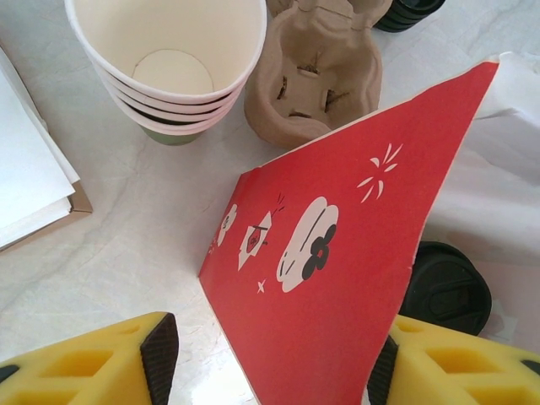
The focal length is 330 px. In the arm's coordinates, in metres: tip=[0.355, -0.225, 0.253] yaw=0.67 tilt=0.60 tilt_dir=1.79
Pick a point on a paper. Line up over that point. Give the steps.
Paper: pixel (306, 270)
Spot straight below the gripper: (196, 260)
Gap right in the picture: about 0.018 m
Gap up in the picture: about 0.014 m, ignoring height (the point only appears below the landing spot because of the viewpoint)
Picture right, in the arm's axes = (cos(yaw), sin(yaw)) = (cos(0.67), sin(0.67)) = (0.784, 0.621)
Picture up, in the arm's axes = (-sin(yaw), cos(yaw)) = (-0.621, 0.784)
Move = gap right * picture right + gap up * picture up = 0.018 * (0.784, 0.621) + 0.014 * (-0.621, 0.784) = (0.005, 0.022) m
Goal = tip + move = (0.355, -0.225) + (0.005, 0.022) = (0.360, -0.203) m
Distance to move = sqrt(0.005^2 + 0.022^2) = 0.023 m
Already lined up (within 0.02 m)? 0.023 >= 0.02, so no
